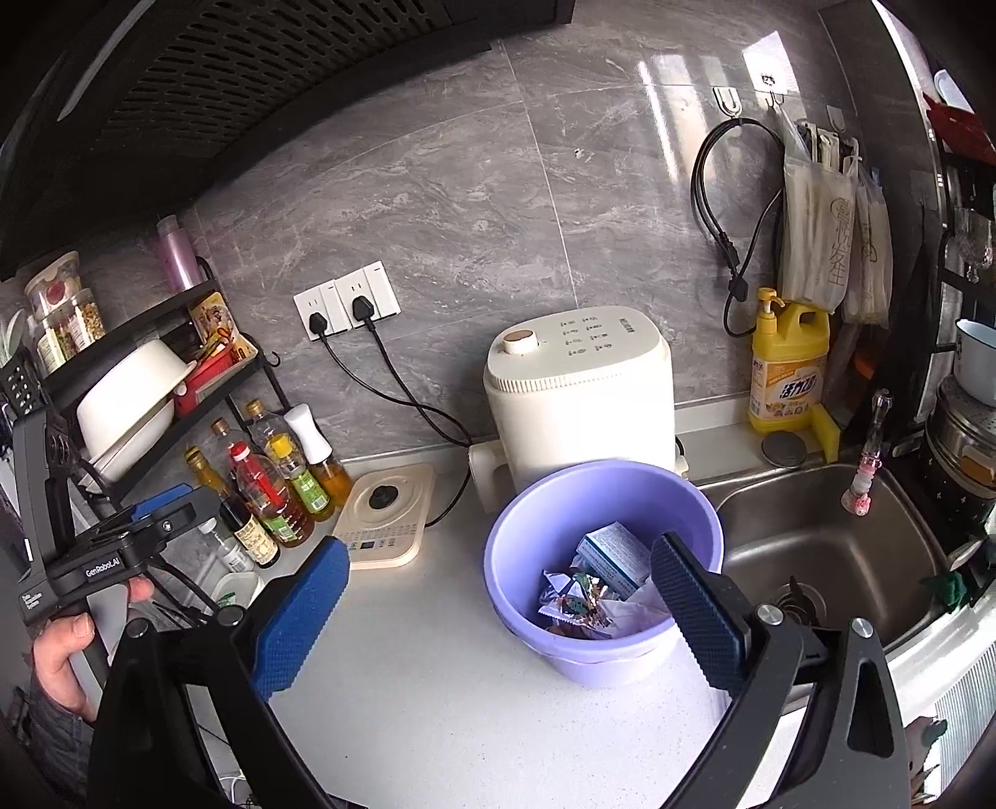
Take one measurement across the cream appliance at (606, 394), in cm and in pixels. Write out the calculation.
Real size: about 18.3 cm
Edge pixels: (494, 419), (672, 381)
Size in pixels = sqrt((672 - 494)^2 + (419 - 381)^2) = 182 px
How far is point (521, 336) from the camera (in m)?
0.405
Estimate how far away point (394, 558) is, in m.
0.505
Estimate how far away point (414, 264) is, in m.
0.506
